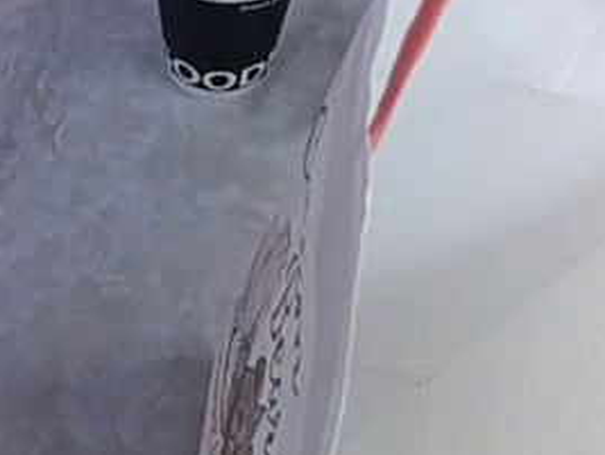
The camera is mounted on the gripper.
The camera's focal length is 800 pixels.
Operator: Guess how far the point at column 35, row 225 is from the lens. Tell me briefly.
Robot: About 41.9 centimetres.
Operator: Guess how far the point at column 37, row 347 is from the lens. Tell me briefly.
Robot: About 38.3 centimetres.
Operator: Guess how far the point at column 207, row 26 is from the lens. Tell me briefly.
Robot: About 41.5 centimetres.
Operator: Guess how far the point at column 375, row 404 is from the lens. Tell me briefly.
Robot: About 33.8 centimetres.
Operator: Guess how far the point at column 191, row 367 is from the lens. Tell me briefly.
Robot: About 39.0 centimetres.
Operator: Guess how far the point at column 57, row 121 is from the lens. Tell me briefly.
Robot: About 45.7 centimetres.
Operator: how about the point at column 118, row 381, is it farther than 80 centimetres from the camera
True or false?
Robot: false
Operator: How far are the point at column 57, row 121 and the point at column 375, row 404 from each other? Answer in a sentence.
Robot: I get 25.4 centimetres.
